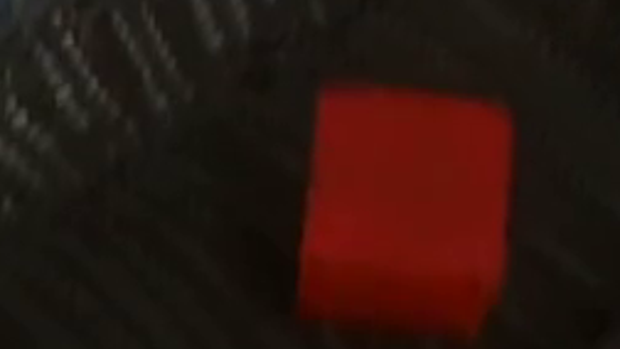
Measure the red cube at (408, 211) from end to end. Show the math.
Actual span ≈ 6.3 cm
Opposite edges: (396, 328), (422, 91)
Span in the image = √((422 - 396)² + (328 - 91)²) = 238 px
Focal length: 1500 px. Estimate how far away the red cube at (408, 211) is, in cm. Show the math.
Distance = focal length × actual span / span in the image = 1500 × 6.3 / 238 = 39.7 cm
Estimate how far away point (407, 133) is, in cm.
37.7
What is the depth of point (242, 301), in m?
0.42
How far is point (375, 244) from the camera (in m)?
0.37
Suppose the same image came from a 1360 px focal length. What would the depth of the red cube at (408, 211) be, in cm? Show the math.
Distance = focal length × actual span / span in the image = 1360 × 6.3 / 238 = 36.0 cm
